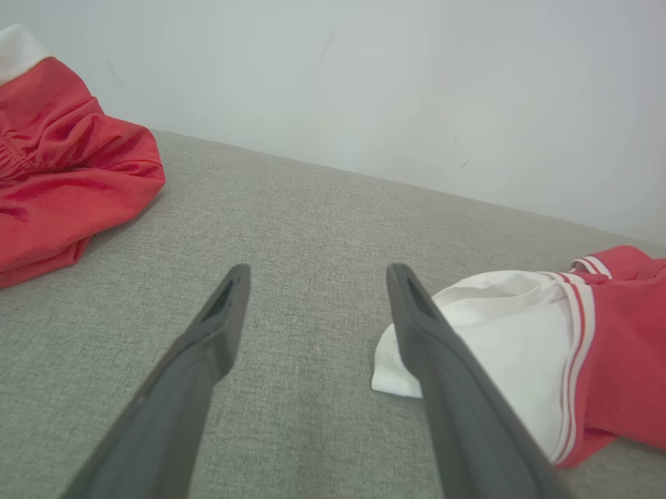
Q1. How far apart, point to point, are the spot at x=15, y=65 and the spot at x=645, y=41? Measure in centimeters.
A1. About 75.5 cm, straight-line.

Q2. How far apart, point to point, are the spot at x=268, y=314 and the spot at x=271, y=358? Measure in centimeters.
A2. About 3.0 cm, straight-line.

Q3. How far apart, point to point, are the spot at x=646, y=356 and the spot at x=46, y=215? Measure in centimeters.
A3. About 35.9 cm, straight-line.

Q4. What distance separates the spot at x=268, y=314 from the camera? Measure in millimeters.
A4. I'd say 202 mm.

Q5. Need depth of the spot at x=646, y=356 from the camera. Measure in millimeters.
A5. It's 201 mm away.

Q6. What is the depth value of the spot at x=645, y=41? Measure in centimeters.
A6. Roughly 51.0 cm from the viewpoint.

